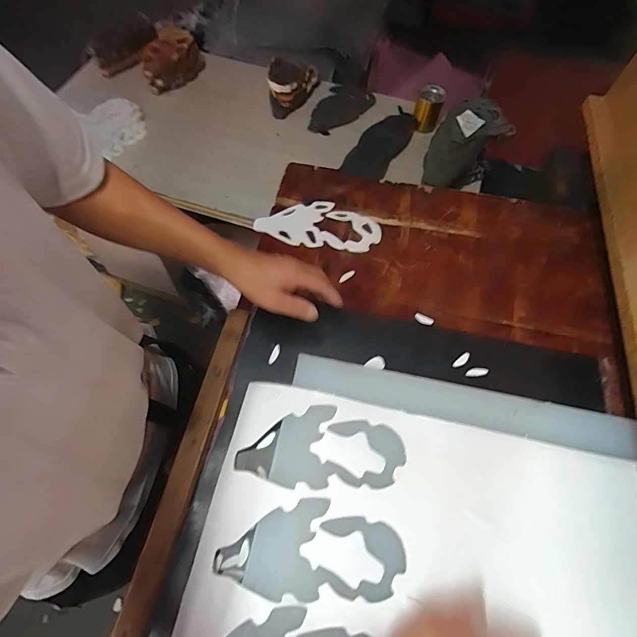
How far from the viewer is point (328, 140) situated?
1058 mm

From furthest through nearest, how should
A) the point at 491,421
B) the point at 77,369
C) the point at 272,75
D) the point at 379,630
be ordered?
the point at 272,75
the point at 491,421
the point at 379,630
the point at 77,369

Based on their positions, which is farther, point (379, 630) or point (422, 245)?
point (422, 245)

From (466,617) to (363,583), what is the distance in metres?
0.110

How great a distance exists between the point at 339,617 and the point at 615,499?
0.386 m

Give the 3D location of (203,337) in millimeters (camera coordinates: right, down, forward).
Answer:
(-462, 78, 1561)

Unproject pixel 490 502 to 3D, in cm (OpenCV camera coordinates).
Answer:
(21.0, 22.6, 47.5)

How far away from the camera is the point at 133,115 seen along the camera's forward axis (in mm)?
1027

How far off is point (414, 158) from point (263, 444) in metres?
0.842

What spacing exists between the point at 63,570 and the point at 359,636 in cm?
36.2

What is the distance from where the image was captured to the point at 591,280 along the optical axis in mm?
679

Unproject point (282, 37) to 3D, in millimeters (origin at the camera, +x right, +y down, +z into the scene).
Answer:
(-152, -1188, 1639)

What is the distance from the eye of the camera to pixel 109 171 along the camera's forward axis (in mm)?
433

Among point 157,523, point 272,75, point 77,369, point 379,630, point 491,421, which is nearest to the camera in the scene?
point 77,369

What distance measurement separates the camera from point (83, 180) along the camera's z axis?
1.318 ft

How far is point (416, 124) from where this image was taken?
3.496ft

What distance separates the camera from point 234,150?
1.027 metres

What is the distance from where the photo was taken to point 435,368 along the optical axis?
0.602 meters

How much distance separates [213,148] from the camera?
3.387 feet

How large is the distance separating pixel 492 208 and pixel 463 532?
57.7 cm

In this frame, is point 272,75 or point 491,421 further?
point 272,75

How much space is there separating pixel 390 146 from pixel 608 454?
33.71 inches
